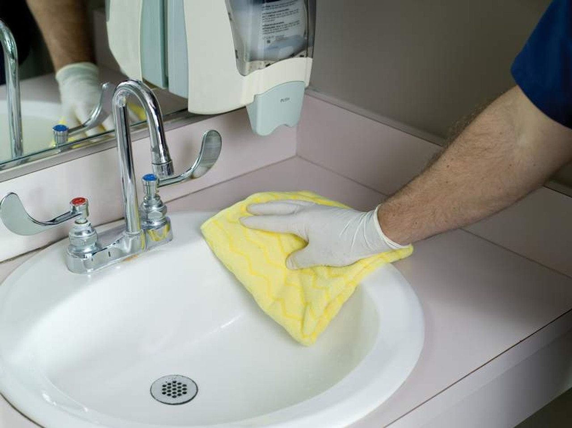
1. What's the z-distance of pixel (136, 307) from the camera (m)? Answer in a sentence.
The distance between the camera and pixel (136, 307) comes out to 1.40 m.
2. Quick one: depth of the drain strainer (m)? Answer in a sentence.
The distance from the camera to the drain strainer is 1.36 m.
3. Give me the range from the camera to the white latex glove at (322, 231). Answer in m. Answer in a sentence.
The white latex glove at (322, 231) is at a depth of 1.39 m.
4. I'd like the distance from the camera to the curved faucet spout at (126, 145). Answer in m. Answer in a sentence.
Seen from the camera, the curved faucet spout at (126, 145) lies at a depth of 1.33 m.
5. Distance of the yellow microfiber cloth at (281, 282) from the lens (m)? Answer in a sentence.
Relative to the camera, the yellow microfiber cloth at (281, 282) sits at a depth of 1.41 m.
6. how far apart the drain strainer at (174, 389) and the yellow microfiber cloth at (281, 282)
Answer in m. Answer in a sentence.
The drain strainer at (174, 389) and the yellow microfiber cloth at (281, 282) are 0.18 m apart.
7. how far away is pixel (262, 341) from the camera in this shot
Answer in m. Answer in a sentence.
Relative to the camera, pixel (262, 341) sits at a depth of 1.43 m.
